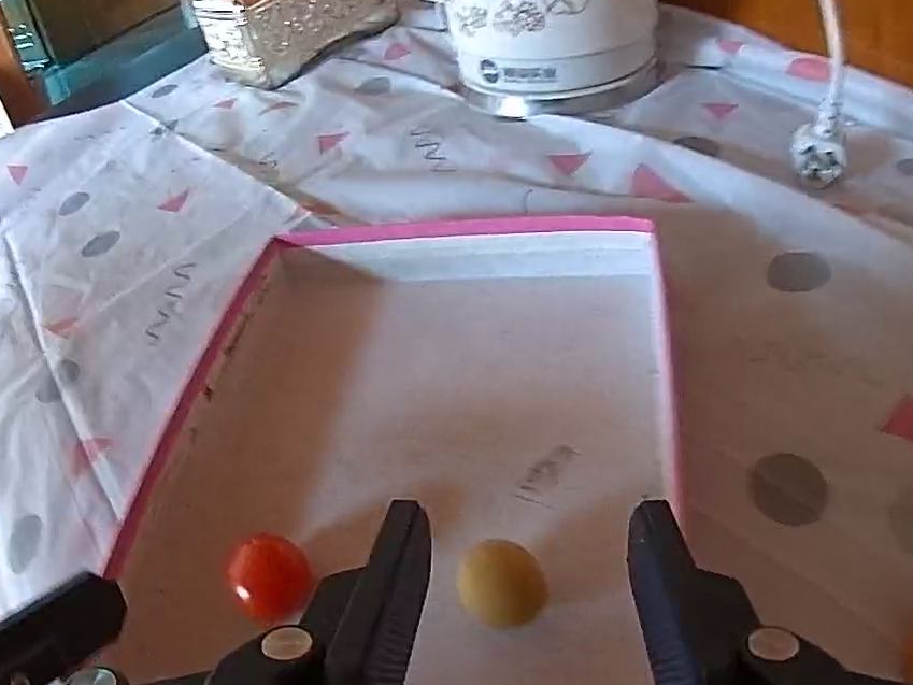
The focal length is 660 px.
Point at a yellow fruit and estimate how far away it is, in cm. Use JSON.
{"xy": [501, 584], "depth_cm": 17.7}
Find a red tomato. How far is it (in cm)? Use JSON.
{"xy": [268, 573], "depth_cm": 18.5}
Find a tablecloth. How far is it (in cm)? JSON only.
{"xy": [865, 280], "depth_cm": 27.7}
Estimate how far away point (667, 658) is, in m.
0.09
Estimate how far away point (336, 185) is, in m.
0.39
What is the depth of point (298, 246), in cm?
30.5
